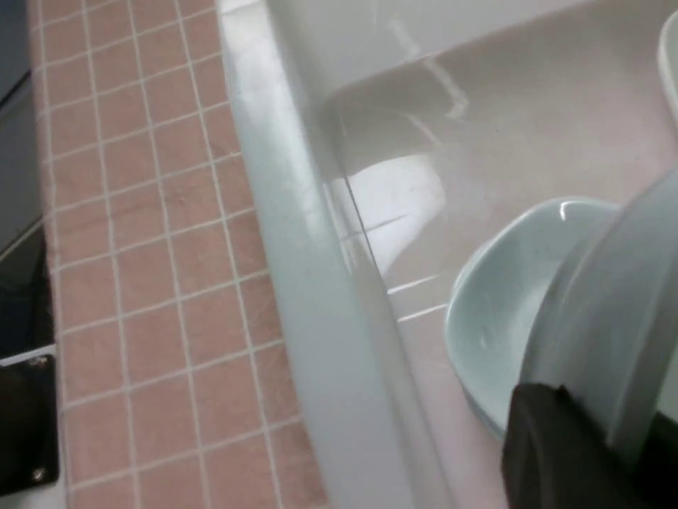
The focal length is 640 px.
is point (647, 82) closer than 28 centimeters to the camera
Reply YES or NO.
NO

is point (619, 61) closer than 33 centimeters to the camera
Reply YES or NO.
NO

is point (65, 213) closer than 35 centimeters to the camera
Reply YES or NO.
NO

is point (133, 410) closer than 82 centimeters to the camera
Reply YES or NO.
YES

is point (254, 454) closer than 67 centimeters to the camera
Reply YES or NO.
YES

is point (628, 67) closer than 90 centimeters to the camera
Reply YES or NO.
YES

